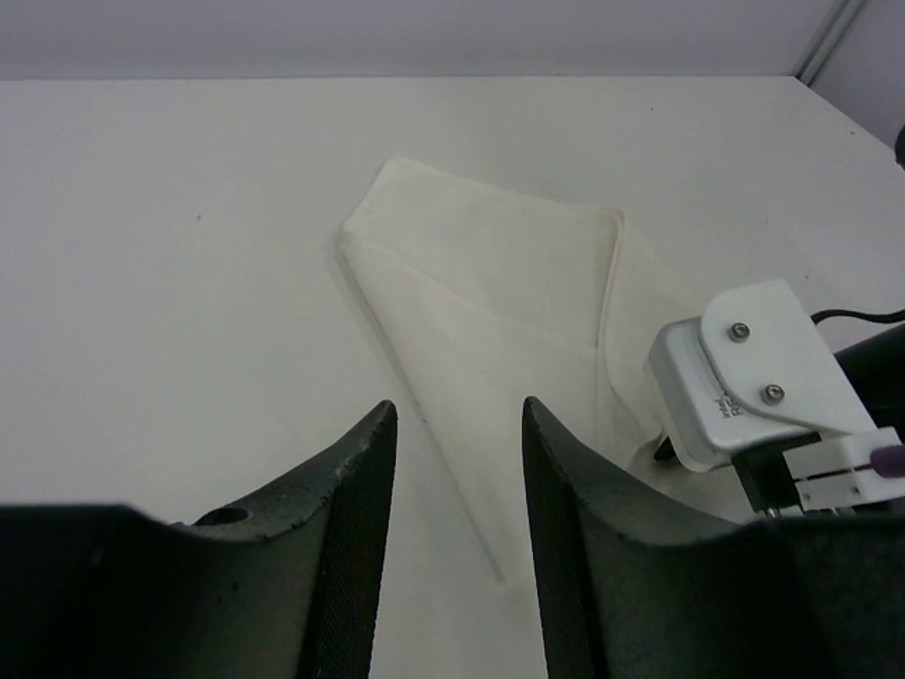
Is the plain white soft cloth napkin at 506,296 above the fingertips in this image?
yes
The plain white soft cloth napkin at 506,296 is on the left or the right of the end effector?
right
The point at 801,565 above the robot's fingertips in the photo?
no
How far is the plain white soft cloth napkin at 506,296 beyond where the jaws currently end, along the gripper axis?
19.2 cm
